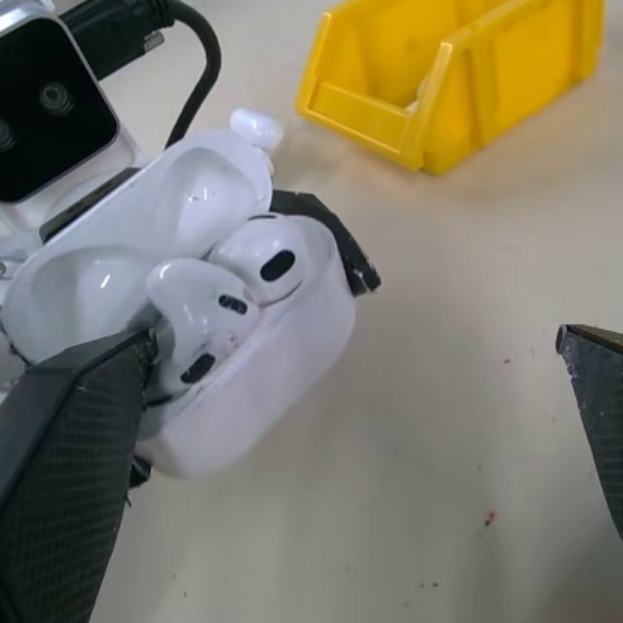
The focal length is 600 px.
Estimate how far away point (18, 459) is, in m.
0.06
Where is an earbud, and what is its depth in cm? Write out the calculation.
Location: (267, 254)
Edges: (238, 229), (297, 287)
Apparent span = √((297 - 238)² + (287 - 229)²) = 83 px
Actual span ≈ 1.6 cm
Distance from the camera = focal length × actual span / apparent span = 600 × 1.6 / 83 = 11.6 cm
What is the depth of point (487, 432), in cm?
22.2
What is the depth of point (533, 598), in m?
0.18
